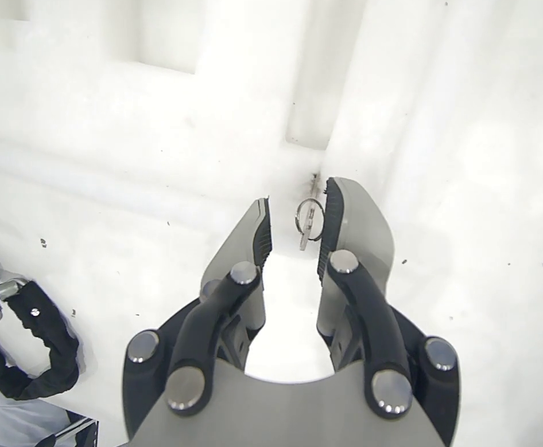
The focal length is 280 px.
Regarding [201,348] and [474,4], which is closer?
[201,348]

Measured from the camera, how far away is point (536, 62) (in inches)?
4.69

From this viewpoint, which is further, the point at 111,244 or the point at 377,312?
the point at 111,244

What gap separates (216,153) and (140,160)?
50 millimetres

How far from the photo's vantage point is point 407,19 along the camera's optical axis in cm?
11.3

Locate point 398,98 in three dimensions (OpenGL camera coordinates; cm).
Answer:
(6.5, 6.5, -13.0)

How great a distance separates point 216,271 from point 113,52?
0.14 metres

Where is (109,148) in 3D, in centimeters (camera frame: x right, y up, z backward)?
(-10.0, 4.7, -17.4)

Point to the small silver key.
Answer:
(307, 222)

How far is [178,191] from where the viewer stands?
0.589 feet

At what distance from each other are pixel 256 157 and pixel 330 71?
61 millimetres

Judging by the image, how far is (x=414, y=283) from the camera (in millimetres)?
197

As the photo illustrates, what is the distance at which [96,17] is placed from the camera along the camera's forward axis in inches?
5.47

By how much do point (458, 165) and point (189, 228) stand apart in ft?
0.64

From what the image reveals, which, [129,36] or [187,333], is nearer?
[187,333]

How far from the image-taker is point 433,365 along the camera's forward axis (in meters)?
0.07

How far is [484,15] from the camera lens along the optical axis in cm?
10.9

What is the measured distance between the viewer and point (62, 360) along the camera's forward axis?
0.31m
